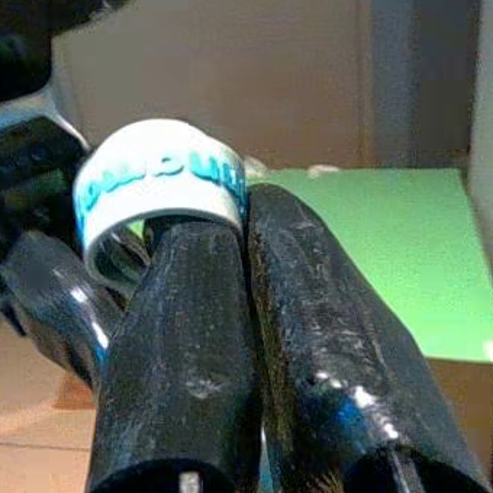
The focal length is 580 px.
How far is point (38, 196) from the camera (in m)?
0.162
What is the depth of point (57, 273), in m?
0.126
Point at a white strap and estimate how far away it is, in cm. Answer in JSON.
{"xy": [160, 180], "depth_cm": 8.7}
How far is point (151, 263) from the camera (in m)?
0.075
